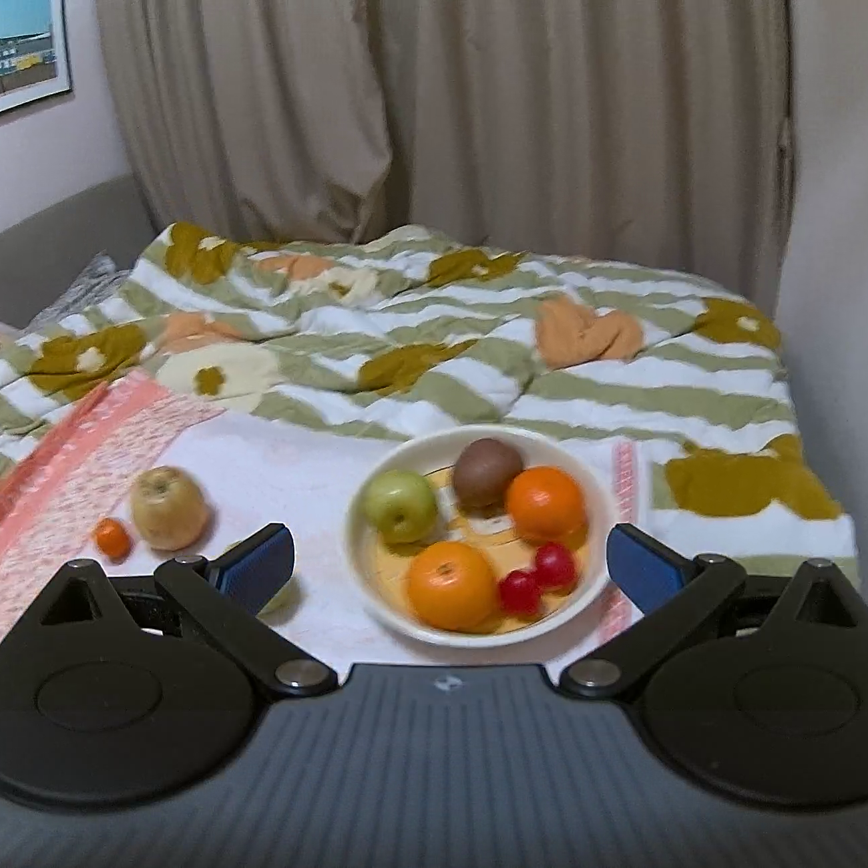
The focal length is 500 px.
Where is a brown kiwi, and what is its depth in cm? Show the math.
Pixel: (485, 468)
Edge pixels: (462, 506), (504, 442)
Apparent size = √((504 - 462)² + (506 - 442)²) = 77 px
True size ≈ 5.8 cm
Distance from the camera = focal length · true size / apparent size = 500 · 5.8 / 77 = 37.7 cm
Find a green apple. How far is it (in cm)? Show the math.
Pixel: (400, 505)
Edge pixels: (392, 470), (408, 542)
Apparent size = √((408 - 392)² + (542 - 470)²) = 74 px
True size ≈ 5.3 cm
Distance from the camera = focal length · true size / apparent size = 500 · 5.3 / 74 = 35.8 cm
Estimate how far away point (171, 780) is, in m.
0.034
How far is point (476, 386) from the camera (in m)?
0.777
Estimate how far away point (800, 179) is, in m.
0.875
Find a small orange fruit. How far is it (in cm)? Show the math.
Pixel: (452, 589)
Edge pixels: (406, 586), (497, 586)
Apparent size = 497 - 406 = 91 px
True size ≈ 5.5 cm
Distance from the camera = focal length · true size / apparent size = 500 · 5.5 / 91 = 30.2 cm
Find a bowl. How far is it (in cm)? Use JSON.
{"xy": [430, 453], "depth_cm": 41.2}
